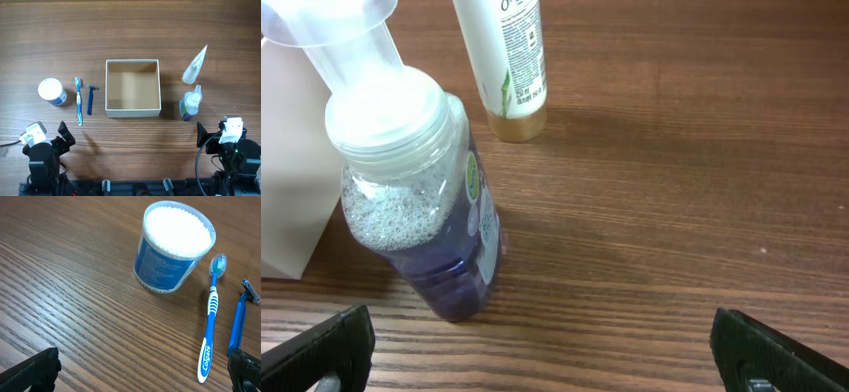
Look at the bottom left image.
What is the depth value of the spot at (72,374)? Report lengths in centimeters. 17.5 cm
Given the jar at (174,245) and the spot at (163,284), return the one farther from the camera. The spot at (163,284)
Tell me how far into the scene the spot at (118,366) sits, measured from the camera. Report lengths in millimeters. 184 mm
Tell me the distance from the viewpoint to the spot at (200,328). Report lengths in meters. 0.217 m
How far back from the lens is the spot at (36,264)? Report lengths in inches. 9.2 in
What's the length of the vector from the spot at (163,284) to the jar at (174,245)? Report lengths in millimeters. 58 mm
